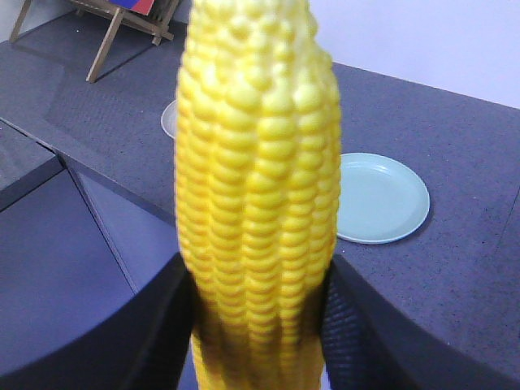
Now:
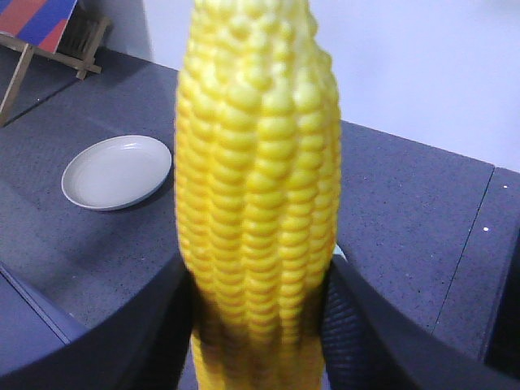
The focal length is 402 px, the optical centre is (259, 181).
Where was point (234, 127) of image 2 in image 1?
moved
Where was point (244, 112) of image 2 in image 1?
moved
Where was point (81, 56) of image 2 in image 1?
[158, 23]
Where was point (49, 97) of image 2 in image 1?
[131, 59]
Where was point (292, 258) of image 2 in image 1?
moved
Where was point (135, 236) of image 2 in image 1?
hidden
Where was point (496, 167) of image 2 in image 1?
out of view
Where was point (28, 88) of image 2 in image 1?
[110, 51]
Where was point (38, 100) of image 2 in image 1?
[121, 61]
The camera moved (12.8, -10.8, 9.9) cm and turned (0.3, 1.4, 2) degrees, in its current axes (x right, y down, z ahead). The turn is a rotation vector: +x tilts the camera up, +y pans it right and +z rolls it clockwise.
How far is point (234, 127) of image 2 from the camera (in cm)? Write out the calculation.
Same point in image 1: it moved, so can't triangulate
Estimated depth ≈ 7.6 cm
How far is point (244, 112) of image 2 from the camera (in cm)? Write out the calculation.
Same point in image 1: it moved, so can't triangulate
Estimated depth ≈ 7.5 cm
